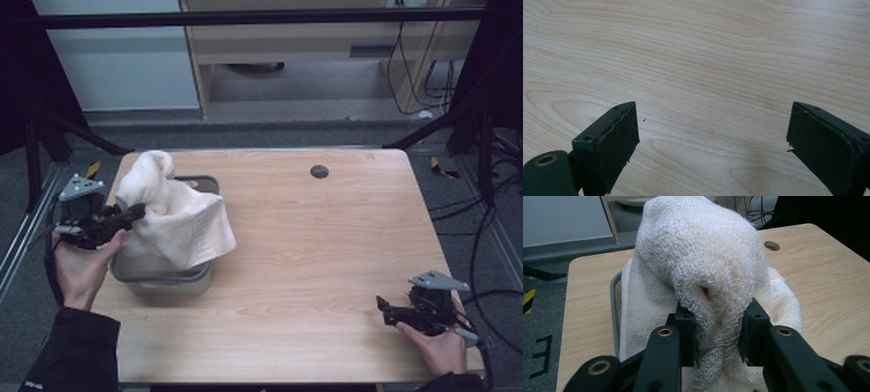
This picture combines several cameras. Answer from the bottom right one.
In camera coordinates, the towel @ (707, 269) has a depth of 7.5cm.
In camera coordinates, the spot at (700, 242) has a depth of 7.9cm.
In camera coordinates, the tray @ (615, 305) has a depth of 26.0cm.
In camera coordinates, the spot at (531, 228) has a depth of 116.1cm.
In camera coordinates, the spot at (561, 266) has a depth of 122.3cm.
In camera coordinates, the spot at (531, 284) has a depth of 111.0cm.
